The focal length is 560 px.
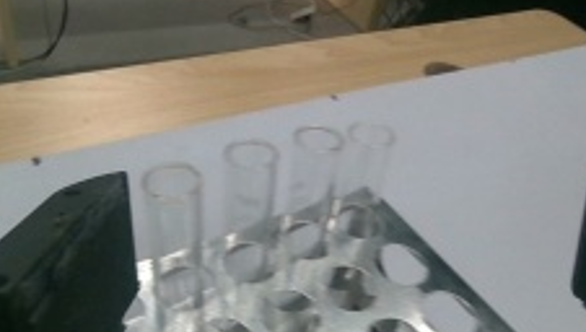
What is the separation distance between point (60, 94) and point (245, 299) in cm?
27.1

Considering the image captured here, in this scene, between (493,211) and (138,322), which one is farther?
(493,211)

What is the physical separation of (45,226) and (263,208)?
0.10 metres

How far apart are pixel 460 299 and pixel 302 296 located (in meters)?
0.06

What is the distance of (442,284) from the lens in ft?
0.63

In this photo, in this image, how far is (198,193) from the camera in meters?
0.14

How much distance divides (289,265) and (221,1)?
1.96 metres

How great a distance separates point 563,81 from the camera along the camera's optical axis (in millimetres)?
494

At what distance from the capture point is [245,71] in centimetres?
44.9

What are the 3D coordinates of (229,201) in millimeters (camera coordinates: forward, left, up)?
(168, 19, -11)

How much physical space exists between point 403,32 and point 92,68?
1.22 meters

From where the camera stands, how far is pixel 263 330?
164 mm

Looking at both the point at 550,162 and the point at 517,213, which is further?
the point at 550,162

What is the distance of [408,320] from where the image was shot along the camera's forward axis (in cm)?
17.6

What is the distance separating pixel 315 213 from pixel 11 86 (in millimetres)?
274

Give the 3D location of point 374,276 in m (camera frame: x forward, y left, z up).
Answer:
(0.188, -0.027, -0.037)

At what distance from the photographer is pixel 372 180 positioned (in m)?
0.19

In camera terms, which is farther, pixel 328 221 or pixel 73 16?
pixel 73 16

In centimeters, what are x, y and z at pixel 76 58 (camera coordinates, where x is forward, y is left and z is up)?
(159.7, 60.7, 30.0)

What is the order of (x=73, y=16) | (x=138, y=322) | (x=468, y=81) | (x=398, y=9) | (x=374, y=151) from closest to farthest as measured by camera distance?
(x=138, y=322)
(x=374, y=151)
(x=468, y=81)
(x=73, y=16)
(x=398, y=9)

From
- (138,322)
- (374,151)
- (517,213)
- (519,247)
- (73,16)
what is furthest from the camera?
(73,16)

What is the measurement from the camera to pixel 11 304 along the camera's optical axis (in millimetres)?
62

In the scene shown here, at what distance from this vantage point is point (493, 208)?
344 mm
